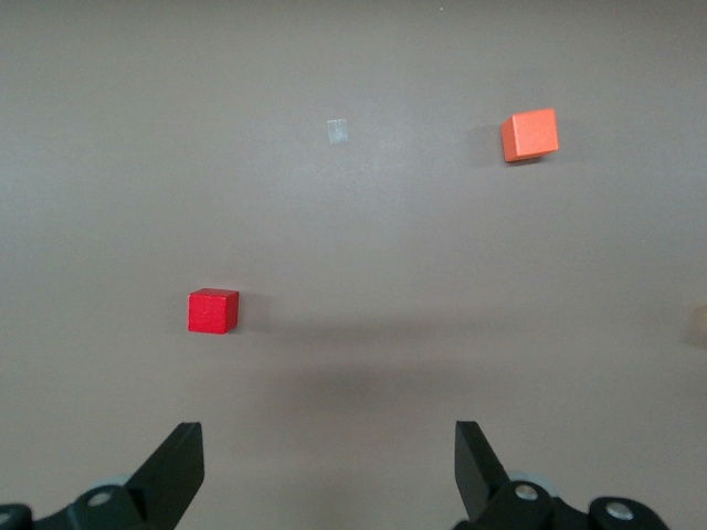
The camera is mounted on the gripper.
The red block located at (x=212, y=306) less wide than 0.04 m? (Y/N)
N

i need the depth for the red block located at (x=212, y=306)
Its depth is about 520 mm.

